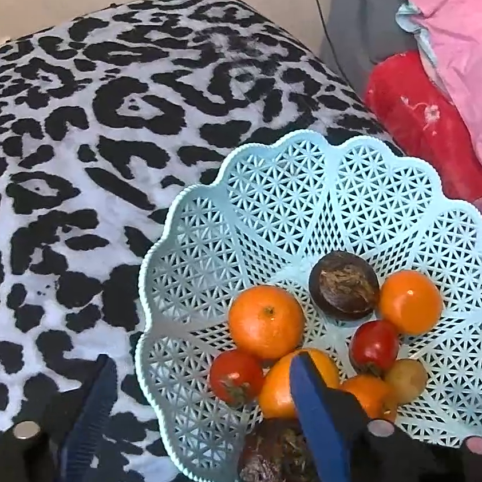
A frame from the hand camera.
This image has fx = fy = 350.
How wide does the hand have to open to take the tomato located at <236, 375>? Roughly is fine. 3 cm
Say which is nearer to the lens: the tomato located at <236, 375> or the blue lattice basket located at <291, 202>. The tomato
